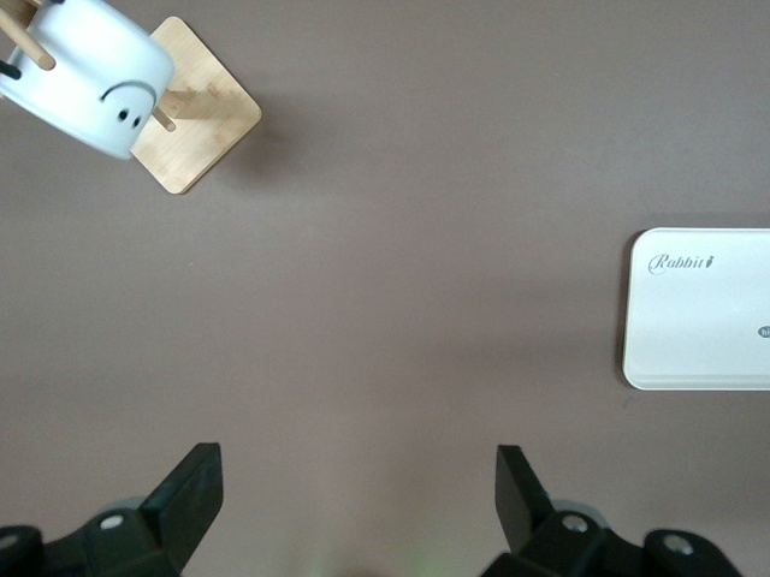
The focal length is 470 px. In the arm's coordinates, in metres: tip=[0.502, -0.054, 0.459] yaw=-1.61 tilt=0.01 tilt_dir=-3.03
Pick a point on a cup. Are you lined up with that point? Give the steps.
Cup: pixel (84, 75)
Where the gripper would land: (381, 305)
Gap right in the image ≈ -0.193 m
Gap up in the image ≈ 0.201 m
Image right, in the arm's axes = (cos(yaw), sin(yaw)) = (cos(-1.61), sin(-1.61)) = (-0.039, -0.999)
Image up, in the arm's axes = (-sin(yaw), cos(yaw)) = (0.999, -0.039)
Move = gap right × image right + gap up × image up = -0.193 × (-0.039, -0.999) + 0.201 × (0.999, -0.039) = (0.208, 0.185) m
Goal = tip + move = (0.502, -0.054) + (0.208, 0.185) = (0.710, 0.131) m
Length of the move = √(0.208² + 0.185²) = 0.278 m
Lined up (within 0.02 m)? 0.278 ≥ 0.02, so no
